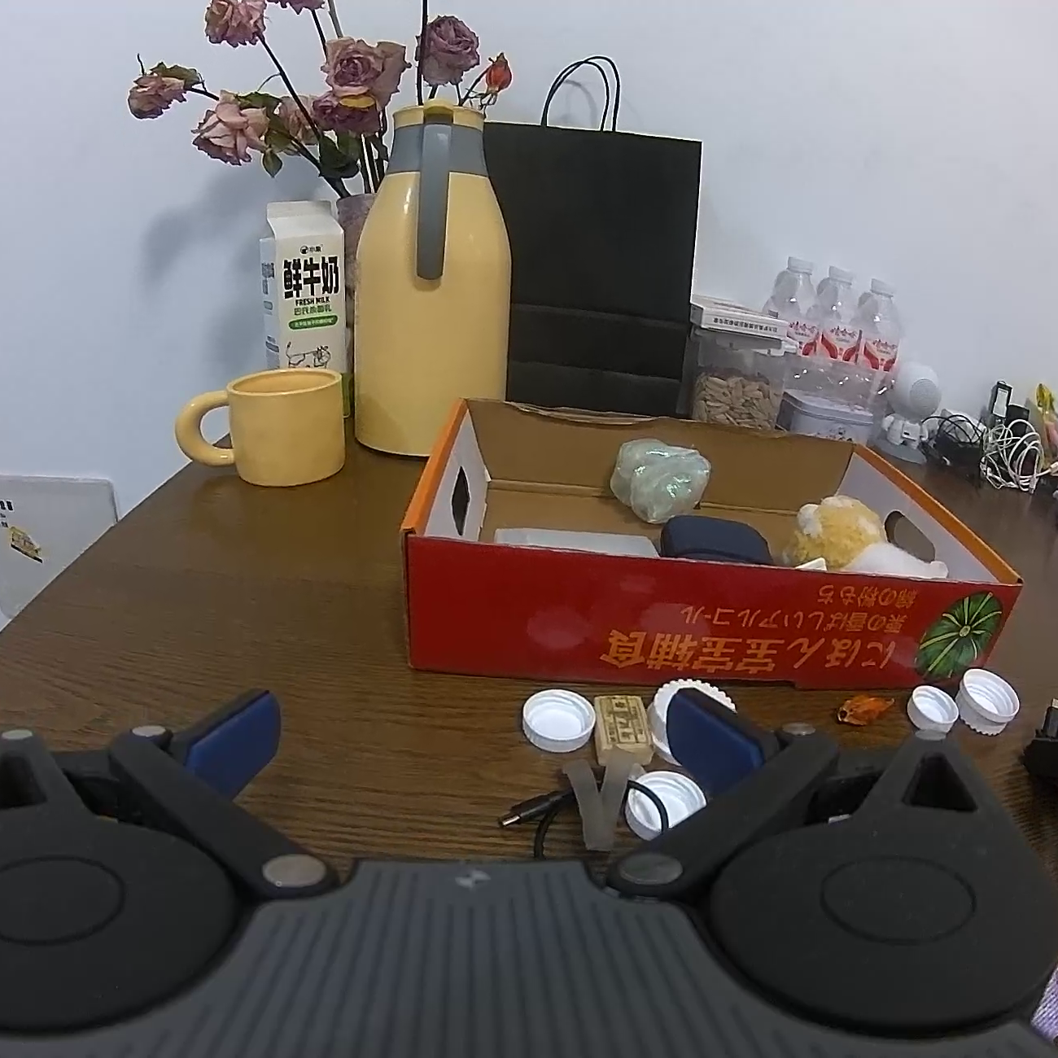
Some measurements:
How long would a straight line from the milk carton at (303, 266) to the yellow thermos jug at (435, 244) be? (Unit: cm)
around 18.6 cm
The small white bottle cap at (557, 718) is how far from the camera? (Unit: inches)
around 9.6 in
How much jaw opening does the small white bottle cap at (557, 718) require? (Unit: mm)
around 30 mm
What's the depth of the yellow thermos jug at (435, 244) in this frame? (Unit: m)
around 0.420 m
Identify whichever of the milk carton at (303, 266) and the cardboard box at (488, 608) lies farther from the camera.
the milk carton
